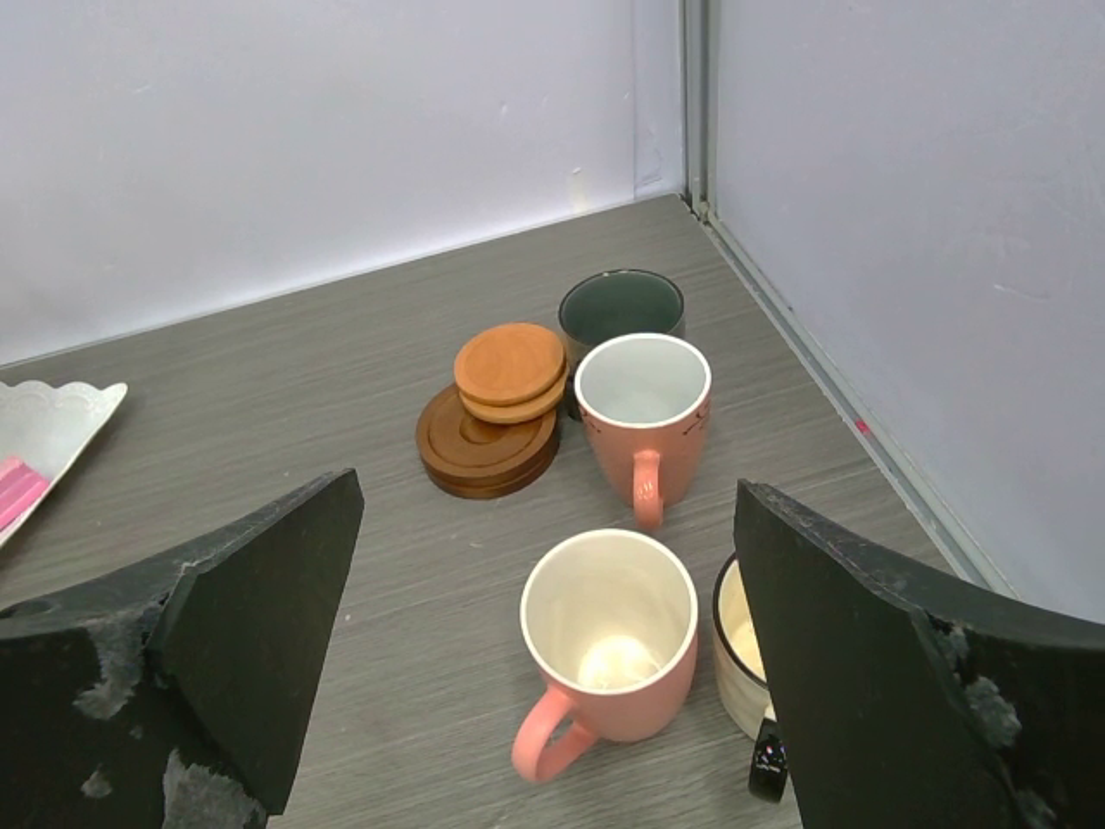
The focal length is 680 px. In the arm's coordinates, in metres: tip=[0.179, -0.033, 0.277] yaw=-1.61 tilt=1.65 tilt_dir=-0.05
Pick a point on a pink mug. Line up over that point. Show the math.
Pink mug: pixel (608, 600)
Spot straight below the gripper: (644, 816)
Error right in the image ≈ -0.007 m
Error up in the image ≈ 0.091 m
Image right, in the arm's axes = (cos(yaw), sin(yaw)) = (cos(-1.61), sin(-1.61)) = (-0.039, -0.999)
Image up, in the arm's axes = (-sin(yaw), cos(yaw)) = (0.999, -0.039)
Move = error right * image right + error up * image up = -0.007 * (-0.039, -0.999) + 0.091 * (0.999, -0.039) = (0.091, 0.003) m
Target = tip + move = (0.179, -0.033) + (0.091, 0.003) = (0.270, -0.030) m
Length of the move = sqrt(0.091^2 + 0.003^2) = 0.091 m
Lined up to begin with (within 0.02 m)? 0.091 >= 0.02, so no
